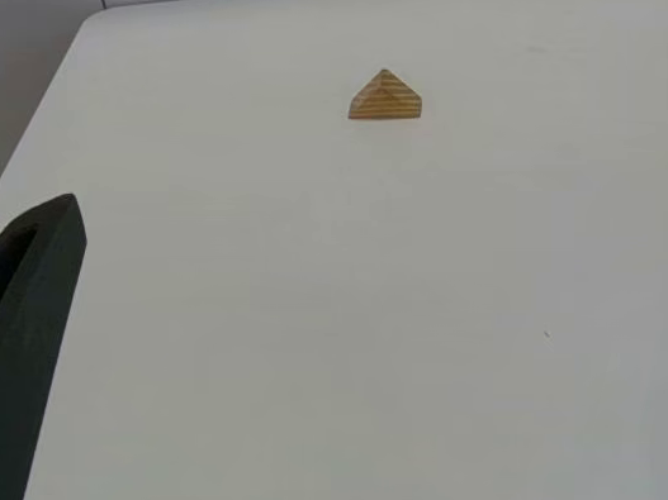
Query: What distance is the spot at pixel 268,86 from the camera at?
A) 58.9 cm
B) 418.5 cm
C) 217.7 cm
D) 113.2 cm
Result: A) 58.9 cm
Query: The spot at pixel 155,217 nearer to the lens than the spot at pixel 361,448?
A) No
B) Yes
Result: A) No
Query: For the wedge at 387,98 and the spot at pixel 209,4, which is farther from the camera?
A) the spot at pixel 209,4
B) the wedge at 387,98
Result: A) the spot at pixel 209,4
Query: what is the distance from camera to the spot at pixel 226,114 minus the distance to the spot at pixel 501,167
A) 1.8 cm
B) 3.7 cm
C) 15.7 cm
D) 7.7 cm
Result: D) 7.7 cm
